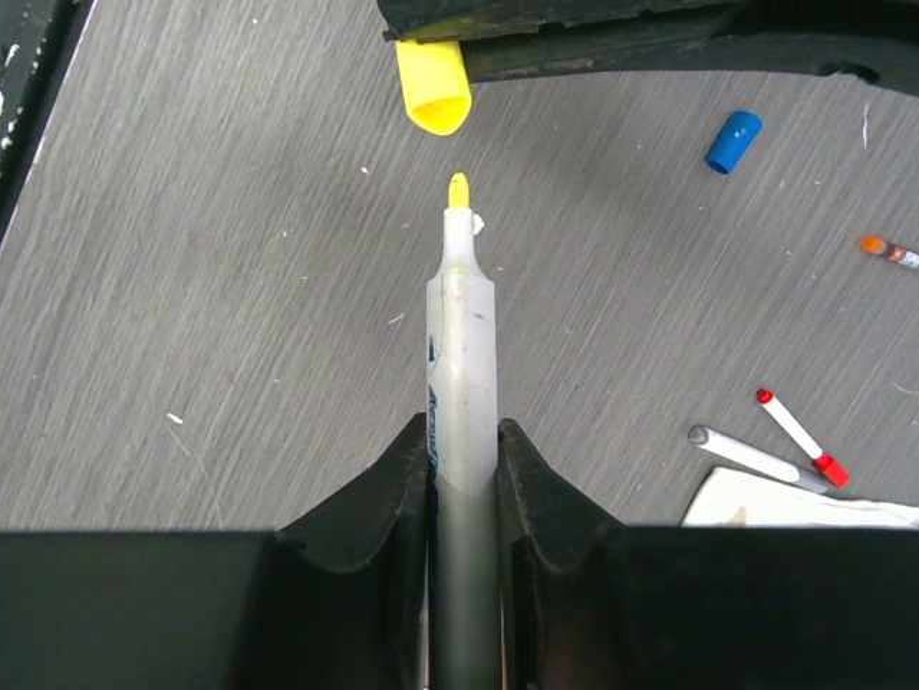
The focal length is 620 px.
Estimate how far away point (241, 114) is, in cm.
28.2
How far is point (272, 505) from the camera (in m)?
0.346
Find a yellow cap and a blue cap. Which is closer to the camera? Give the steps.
Yellow cap: at (437, 92), depth ≈ 11.8 cm
Blue cap: at (741, 128), depth ≈ 32.9 cm
Comparison: 11.8 < 32.9
Answer: yellow cap
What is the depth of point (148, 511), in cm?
33.0
